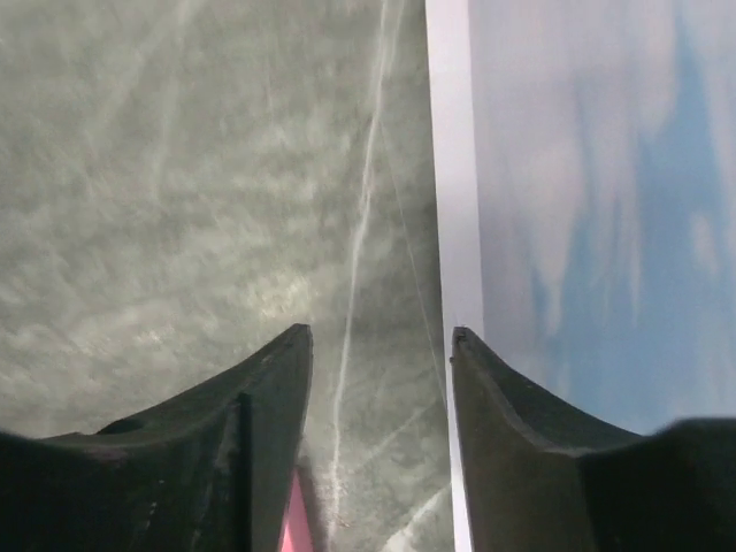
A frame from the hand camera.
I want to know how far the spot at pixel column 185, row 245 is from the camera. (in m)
Estimated at 0.188 meters.

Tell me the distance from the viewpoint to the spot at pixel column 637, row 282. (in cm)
Approximately 17.4 centimeters.

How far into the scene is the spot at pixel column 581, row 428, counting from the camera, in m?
0.073 meters or so.

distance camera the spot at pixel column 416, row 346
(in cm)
Close to 18.5 centimeters.

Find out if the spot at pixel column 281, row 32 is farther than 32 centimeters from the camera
No

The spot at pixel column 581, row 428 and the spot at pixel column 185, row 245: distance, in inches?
It comes to 6.1 inches.

